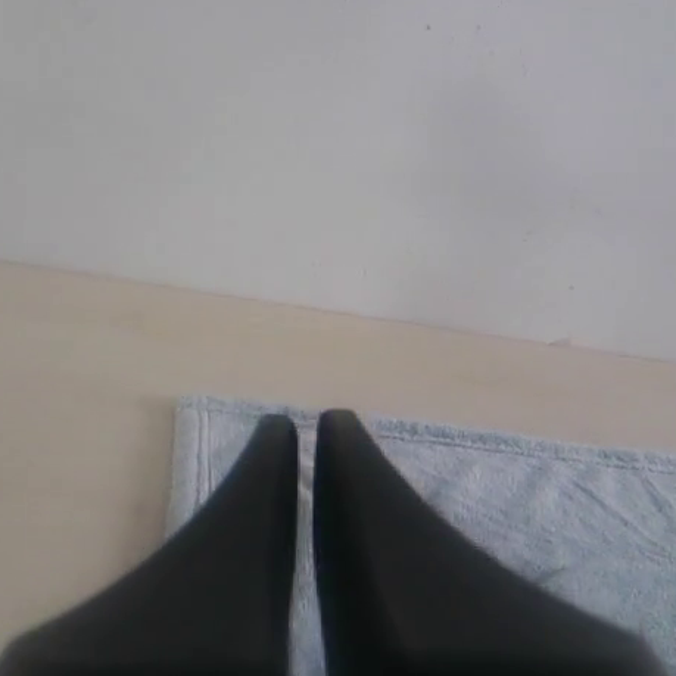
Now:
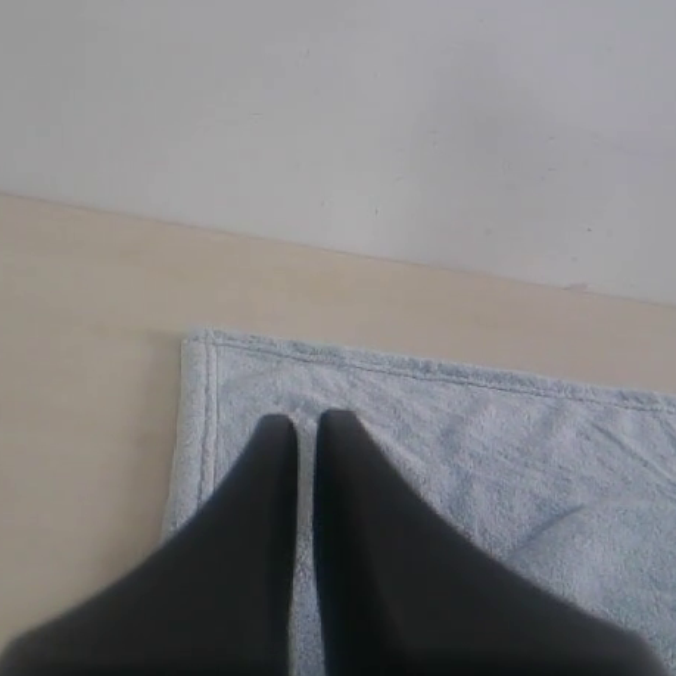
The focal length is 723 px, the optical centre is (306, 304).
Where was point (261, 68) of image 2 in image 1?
[251, 143]
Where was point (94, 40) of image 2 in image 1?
[93, 120]
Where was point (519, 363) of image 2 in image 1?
[503, 422]
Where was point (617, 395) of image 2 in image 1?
[599, 454]
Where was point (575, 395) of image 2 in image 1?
[558, 455]
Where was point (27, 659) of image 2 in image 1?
on the gripper
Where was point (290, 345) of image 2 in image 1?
[281, 409]
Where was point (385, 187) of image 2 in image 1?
[372, 251]
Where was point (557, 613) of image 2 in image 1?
on the gripper
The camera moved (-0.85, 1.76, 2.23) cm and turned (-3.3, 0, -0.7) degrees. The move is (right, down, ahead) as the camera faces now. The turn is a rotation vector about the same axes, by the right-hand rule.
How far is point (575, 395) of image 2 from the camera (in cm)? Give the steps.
Same point in image 1: (558, 455)
Lens distortion: small
With the camera's turn undone = (558, 455) rotated by (3.3, 0, 0.7) degrees = (554, 415)
Parallax in x = 554 - 575 = -21 px
Pixels from centre = 554 - 306 = 248 px
Depth = (focal length * move right - pixels from centre * move ahead) / parallax = (723 * (-0.85) - 248 * 2.23) / (-21) = (-614.55 - 553.04) / (-21) = -1167.59 / (-21) = 55.6 cm
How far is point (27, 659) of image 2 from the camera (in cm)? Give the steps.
Same point in image 1: it moves with the camera, so can't triangulate
Depth by eye ≈ 5.2 cm
